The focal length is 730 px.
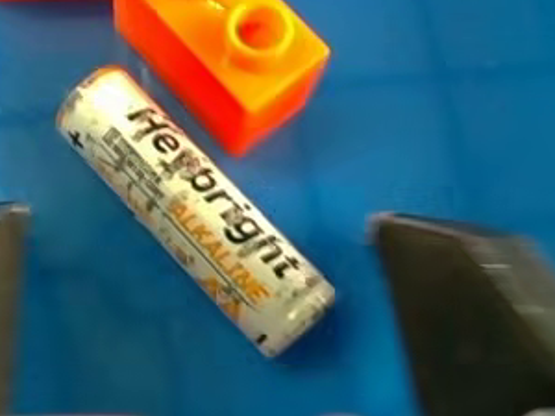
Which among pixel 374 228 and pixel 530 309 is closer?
pixel 530 309

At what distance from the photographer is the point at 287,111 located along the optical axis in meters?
0.119

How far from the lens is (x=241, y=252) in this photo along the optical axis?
0.105 meters

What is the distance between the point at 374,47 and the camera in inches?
5.18

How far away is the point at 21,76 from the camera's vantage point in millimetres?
120

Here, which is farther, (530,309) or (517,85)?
(517,85)

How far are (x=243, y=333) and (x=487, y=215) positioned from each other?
0.147 feet

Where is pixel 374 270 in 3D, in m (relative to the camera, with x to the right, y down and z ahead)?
(0.015, 0.010, 0.120)

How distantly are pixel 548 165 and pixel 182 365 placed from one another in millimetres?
69

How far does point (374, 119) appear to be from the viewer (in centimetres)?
12.7

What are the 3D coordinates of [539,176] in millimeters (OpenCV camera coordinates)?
(42, -5, 129)

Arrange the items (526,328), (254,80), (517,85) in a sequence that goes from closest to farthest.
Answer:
(526,328) < (254,80) < (517,85)

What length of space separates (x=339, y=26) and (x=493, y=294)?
0.067 m

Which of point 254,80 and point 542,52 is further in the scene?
point 542,52

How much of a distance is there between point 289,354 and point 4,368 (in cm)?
4.4

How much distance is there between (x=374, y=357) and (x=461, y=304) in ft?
0.098

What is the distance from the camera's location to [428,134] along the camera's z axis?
0.420 feet

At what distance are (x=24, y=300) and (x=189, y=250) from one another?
0.027 m

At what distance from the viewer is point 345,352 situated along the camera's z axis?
0.377ft

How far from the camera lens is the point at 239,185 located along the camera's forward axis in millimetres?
120

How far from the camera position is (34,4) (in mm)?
124

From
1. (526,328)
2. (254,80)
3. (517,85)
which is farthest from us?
(517,85)

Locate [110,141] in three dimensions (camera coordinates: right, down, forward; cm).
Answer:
(-2.5, -1.0, 10.6)
